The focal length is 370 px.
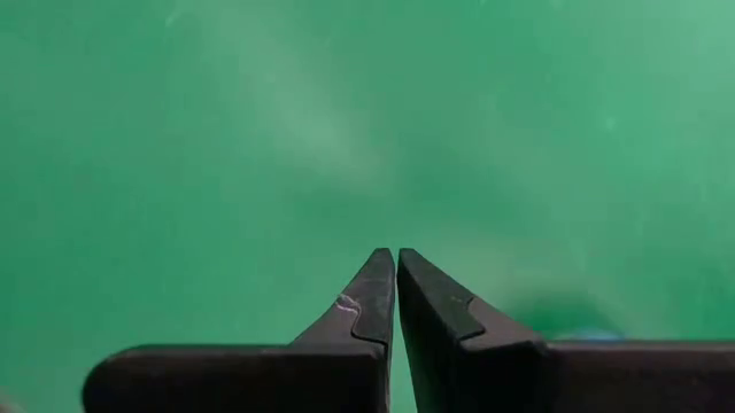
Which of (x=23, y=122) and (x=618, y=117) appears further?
(x=23, y=122)

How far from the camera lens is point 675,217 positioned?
0.17m

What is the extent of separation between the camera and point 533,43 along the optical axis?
0.17 m

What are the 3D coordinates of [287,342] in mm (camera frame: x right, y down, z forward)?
(-41, 73, 197)

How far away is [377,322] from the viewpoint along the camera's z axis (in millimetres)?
65

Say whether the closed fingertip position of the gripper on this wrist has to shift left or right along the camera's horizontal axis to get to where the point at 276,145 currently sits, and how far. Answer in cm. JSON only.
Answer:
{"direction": "left", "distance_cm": 5.5}

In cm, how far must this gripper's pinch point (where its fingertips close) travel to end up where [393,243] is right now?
7.5

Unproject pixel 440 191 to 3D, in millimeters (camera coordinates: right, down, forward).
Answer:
(36, -6, 178)

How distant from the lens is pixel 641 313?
173 millimetres

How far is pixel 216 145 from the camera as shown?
19.0cm

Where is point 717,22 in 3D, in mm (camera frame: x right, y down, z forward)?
(147, -76, 155)

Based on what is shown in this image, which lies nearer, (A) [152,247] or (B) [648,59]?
(B) [648,59]

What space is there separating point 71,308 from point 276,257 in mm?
128

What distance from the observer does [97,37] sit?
0.19 meters

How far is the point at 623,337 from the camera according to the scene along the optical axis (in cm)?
17.5

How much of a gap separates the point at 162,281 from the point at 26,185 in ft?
0.31

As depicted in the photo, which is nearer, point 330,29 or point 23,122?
point 330,29

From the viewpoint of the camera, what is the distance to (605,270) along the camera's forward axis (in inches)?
6.79

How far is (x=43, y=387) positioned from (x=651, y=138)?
35.3cm

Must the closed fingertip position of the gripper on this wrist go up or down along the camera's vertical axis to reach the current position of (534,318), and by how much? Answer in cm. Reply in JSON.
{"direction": "down", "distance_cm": 3.7}

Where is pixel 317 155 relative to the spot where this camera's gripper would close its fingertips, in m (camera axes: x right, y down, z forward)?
(-0.034, -0.042, 0.075)

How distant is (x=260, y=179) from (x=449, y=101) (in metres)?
0.10

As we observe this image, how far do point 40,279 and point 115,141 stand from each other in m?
0.10

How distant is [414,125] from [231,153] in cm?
9.2

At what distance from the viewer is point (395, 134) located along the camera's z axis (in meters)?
0.18
